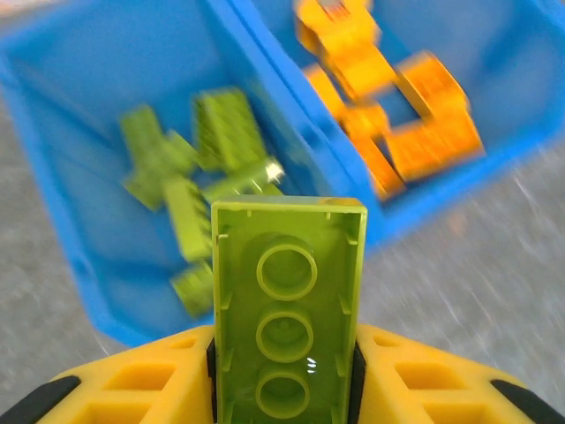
**Question:** In standard image pixel coordinates, would the check x(the green lego at pixel (289, 252)) > x(the orange brick at pixel (425, 147)) pass?
[A] yes
[B] no
**Answer:** [B]

**Question:** Would sliding the green brick at pixel (230, 141) a little rightward in the image bring it nearer to the orange brick at pixel (425, 147)?
[A] no
[B] yes
**Answer:** [B]

**Question:** With depth measured from the camera, does `depth(the green lego at pixel (289, 252)) < depth(the green brick at pixel (230, 141))` hold?
[A] no
[B] yes
**Answer:** [B]

**Question:** If a sonar at the camera pinged, whose echo would come back last, the orange brick at pixel (425, 147) or the green lego at pixel (289, 252)?
[A] the orange brick
[B] the green lego
**Answer:** [A]

